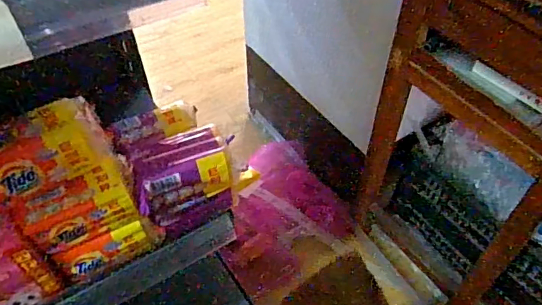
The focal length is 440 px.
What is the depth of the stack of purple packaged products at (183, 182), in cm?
57.6
